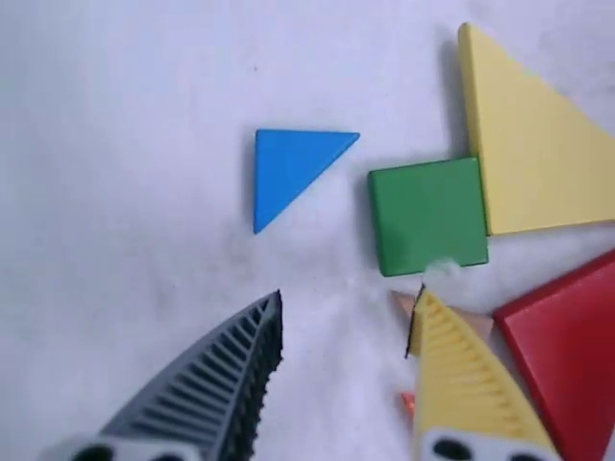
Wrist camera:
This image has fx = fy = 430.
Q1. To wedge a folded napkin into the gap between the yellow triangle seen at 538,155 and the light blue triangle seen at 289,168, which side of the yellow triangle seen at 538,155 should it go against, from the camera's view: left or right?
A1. Left

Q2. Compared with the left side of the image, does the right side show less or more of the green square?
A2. More

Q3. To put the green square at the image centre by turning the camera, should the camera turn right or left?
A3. Right

